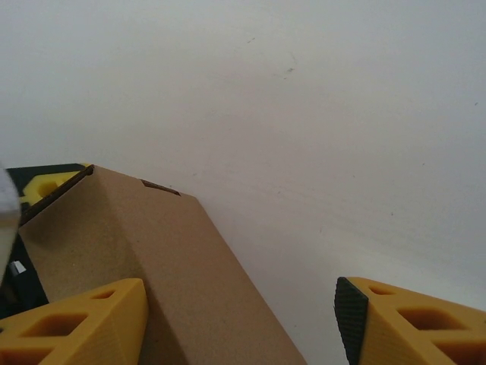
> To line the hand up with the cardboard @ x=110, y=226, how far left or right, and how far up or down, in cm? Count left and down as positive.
4.8, -1.4
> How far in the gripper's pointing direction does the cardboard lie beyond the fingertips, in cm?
1.7
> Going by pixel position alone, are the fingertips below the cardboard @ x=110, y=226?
yes
